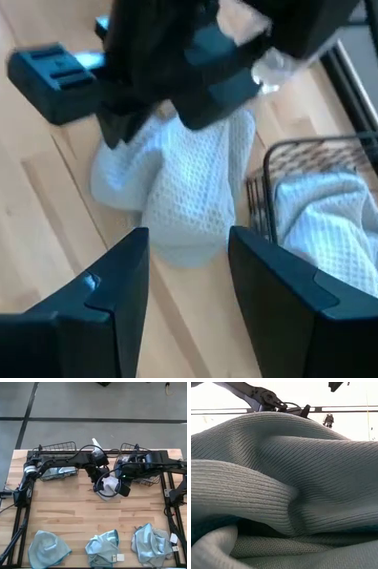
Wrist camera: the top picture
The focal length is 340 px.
fingertip-to-white towel at (x=324, y=227) distance (cm)	30.0
